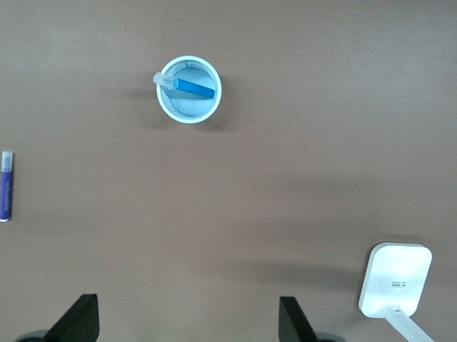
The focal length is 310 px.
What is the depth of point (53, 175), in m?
0.552
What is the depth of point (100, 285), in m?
0.617
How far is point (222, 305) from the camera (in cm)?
63.9
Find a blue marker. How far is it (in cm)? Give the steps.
Position in the image: (5, 192)
Endpoints: (5, 221), (8, 151)
Apparent span = √((8 - 5)² + (221 - 151)²) = 70 px
True span ≈ 13.0 cm
Depth = focal length × true span / apparent span = 310 × 13.0 / 70 = 57.6 cm
